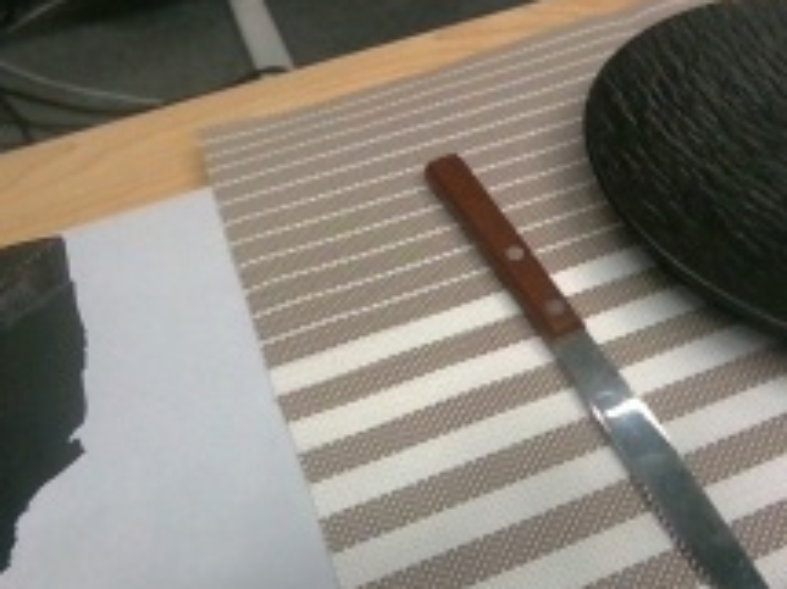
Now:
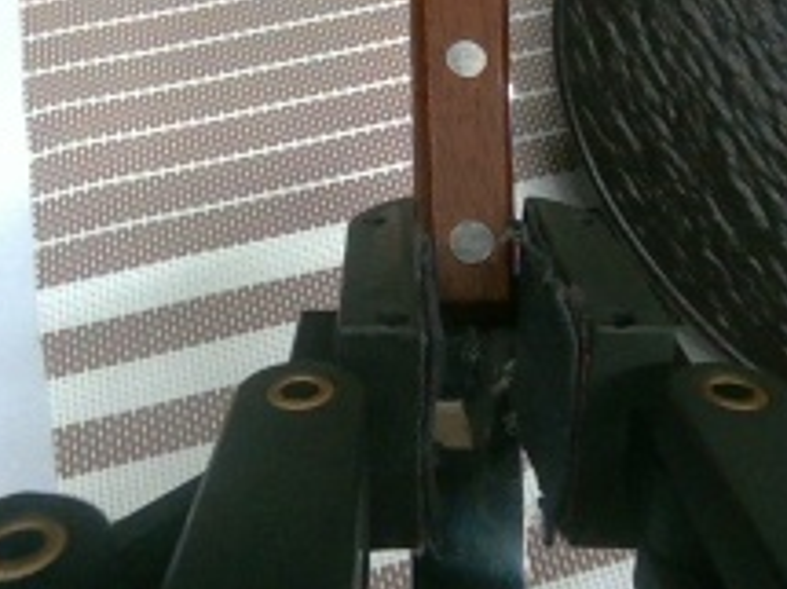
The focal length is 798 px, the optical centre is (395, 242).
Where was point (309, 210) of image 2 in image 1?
[447, 298]
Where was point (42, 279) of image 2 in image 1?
[270, 363]
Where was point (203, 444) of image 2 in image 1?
[408, 449]
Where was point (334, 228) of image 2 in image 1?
[468, 306]
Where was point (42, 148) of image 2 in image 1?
[251, 285]
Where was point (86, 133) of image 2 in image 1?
[279, 274]
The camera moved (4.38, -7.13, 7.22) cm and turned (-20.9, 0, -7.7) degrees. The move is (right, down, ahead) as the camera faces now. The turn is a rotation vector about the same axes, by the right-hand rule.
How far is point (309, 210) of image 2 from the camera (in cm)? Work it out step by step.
In image 1: (447, 298)
Lens distortion: small
With the camera's turn undone = (447, 298) rotated by (20.9, 0, 7.7) degrees = (461, 8)
Shift in y = 8 − 210 = -202 px
Pixels from centre = 8 − 242 = -234 px
Depth = (focal length × move down − pixels from centre × move ahead) / shift = (798 × (-7.13) − (-234) × 7.22) / (-202) = (-5689.74 − (-1689.48)) / (-202) = -4000.26 / (-202) = 19.8 cm
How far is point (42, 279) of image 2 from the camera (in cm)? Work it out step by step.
In image 1: (270, 363)
Lens distortion: small
With the camera's turn undone = (270, 363) rotated by (20.9, 0, 7.7) degrees = (273, 51)
Shift in x = 273 − 42 = 231 px
Pixels from centre = 273 − 395 = -122 px
Depth = (focal length × move right − pixels from centre × move ahead) / shift = (798 × 4.38 − (-122) × 7.22) / 231 = (3495.24 − (-880.84)) / 231 = 4376.08 / 231 = 18.9 cm
